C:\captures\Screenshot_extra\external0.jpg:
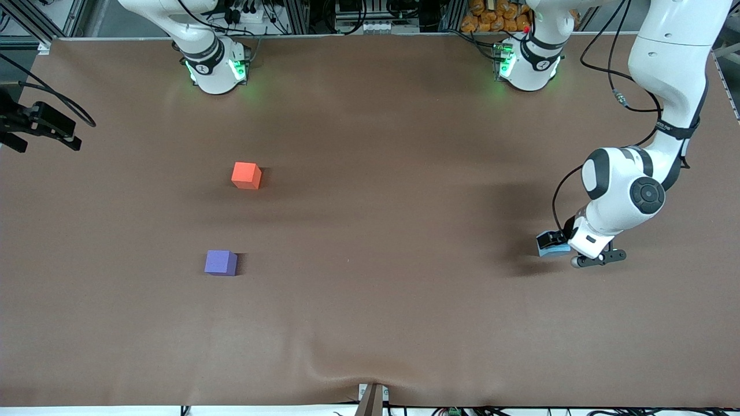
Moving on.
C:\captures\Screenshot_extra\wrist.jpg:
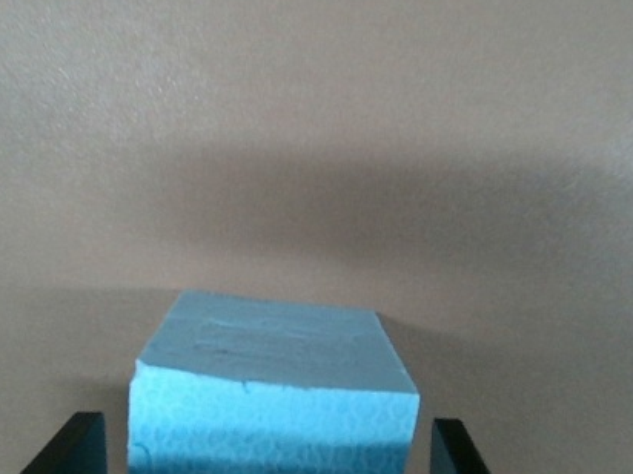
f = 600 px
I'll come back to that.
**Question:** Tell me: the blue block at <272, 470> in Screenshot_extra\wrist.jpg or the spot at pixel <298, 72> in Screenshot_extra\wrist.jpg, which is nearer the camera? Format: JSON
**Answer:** {"estimate": "blue block at <272, 470> in Screenshot_extra\\wrist.jpg"}

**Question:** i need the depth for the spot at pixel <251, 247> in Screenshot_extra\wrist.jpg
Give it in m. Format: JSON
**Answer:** {"estimate_m": 0.170}

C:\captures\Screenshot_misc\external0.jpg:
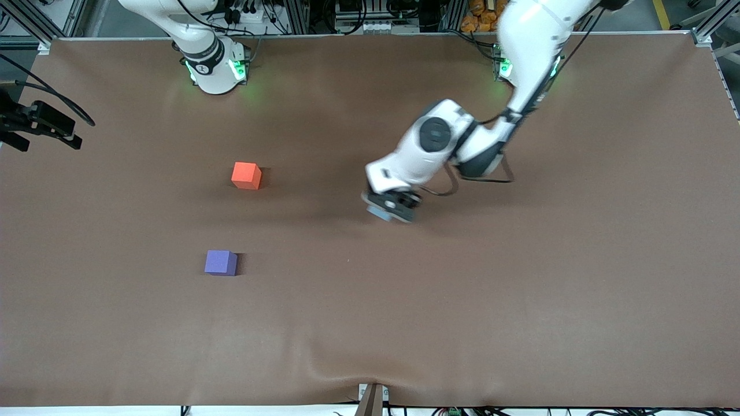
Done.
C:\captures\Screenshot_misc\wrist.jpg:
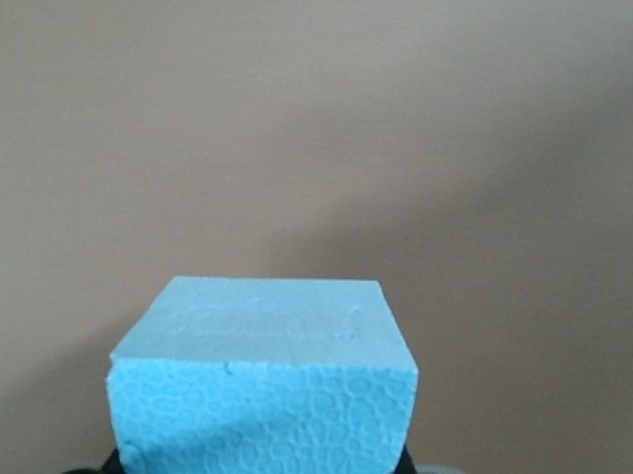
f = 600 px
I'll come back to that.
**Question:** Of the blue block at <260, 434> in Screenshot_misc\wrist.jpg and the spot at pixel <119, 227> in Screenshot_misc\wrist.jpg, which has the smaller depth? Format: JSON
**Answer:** {"estimate": "blue block at <260, 434> in Screenshot_misc\\wrist.jpg"}

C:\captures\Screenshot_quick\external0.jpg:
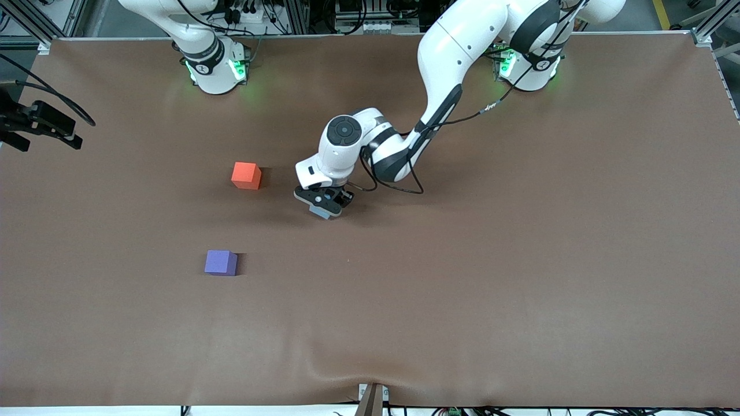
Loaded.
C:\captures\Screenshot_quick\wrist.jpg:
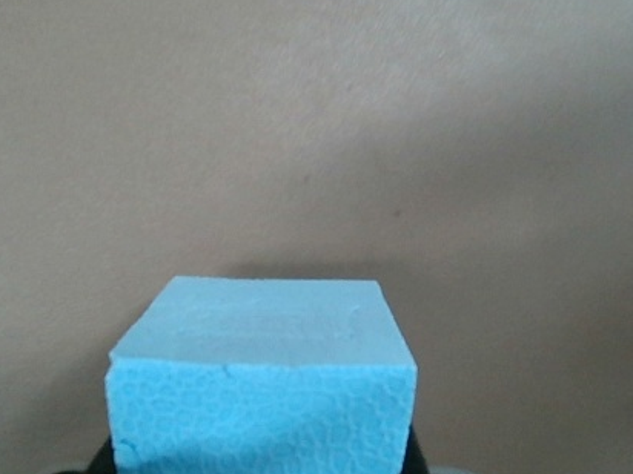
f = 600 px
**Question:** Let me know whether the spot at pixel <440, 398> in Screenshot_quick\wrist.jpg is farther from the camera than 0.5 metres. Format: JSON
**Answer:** {"estimate": false}

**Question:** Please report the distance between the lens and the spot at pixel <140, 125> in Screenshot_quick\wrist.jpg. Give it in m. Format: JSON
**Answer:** {"estimate_m": 0.182}

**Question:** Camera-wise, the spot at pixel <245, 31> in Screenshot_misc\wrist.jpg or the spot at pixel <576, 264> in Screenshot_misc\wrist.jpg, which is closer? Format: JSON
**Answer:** {"estimate": "spot at pixel <245, 31> in Screenshot_misc\\wrist.jpg"}

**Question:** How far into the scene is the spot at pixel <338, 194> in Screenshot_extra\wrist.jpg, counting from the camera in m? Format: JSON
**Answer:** {"estimate_m": 0.169}

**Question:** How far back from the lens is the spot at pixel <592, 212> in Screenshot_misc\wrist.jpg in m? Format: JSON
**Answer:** {"estimate_m": 0.288}

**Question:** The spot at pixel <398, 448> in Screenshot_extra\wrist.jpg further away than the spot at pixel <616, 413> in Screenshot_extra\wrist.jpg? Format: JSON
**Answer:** {"estimate": false}

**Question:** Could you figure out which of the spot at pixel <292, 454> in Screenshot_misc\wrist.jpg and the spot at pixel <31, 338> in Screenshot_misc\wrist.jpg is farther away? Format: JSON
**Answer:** {"estimate": "spot at pixel <31, 338> in Screenshot_misc\\wrist.jpg"}

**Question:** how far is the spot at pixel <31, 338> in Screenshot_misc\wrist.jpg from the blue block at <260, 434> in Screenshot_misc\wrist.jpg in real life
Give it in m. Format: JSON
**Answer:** {"estimate_m": 0.154}

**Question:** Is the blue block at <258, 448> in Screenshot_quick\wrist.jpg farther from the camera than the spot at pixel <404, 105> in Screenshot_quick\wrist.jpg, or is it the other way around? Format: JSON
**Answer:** {"estimate": "spot at pixel <404, 105> in Screenshot_quick\\wrist.jpg"}

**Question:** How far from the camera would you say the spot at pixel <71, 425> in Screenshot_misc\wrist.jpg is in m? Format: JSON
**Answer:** {"estimate_m": 0.234}

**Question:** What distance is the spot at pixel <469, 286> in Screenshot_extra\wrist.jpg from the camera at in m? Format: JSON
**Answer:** {"estimate_m": 0.176}

